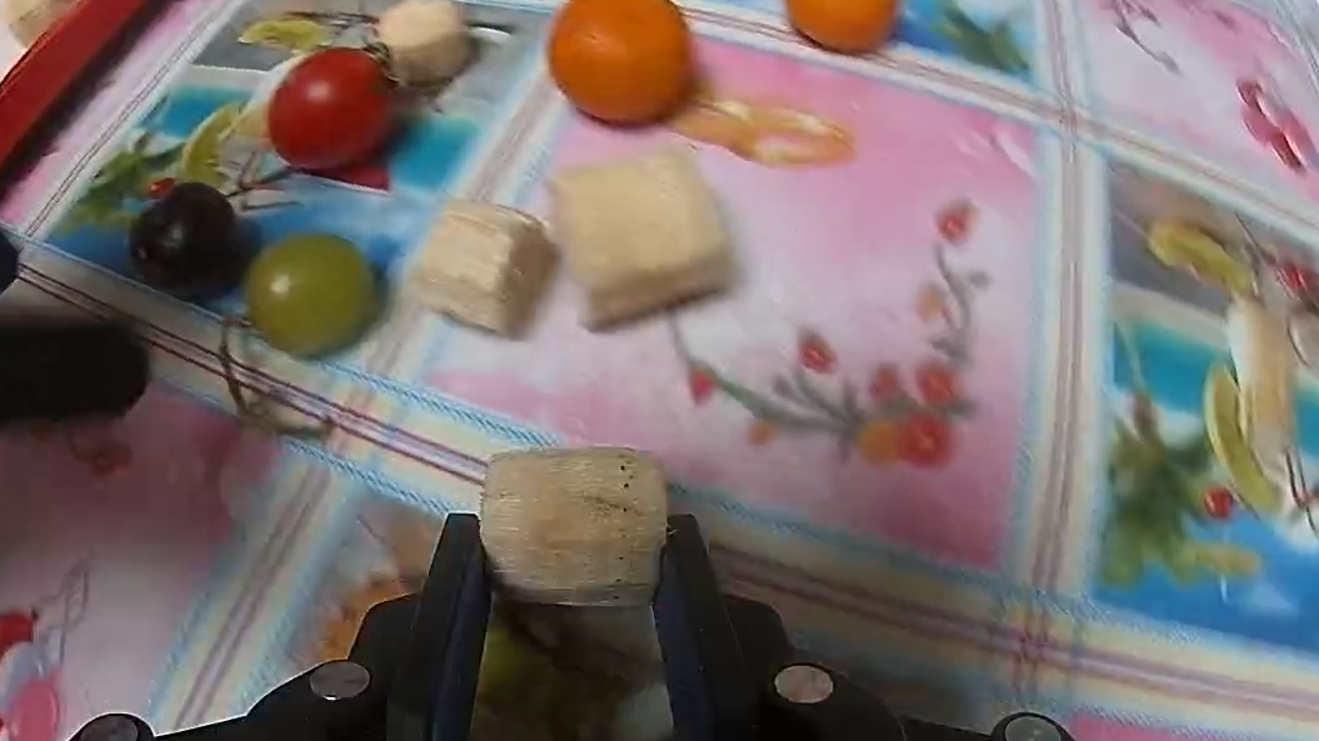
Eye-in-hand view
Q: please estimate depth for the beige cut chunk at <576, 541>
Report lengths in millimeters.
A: 107mm.
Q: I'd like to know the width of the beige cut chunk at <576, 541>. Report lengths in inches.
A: 1.1in.
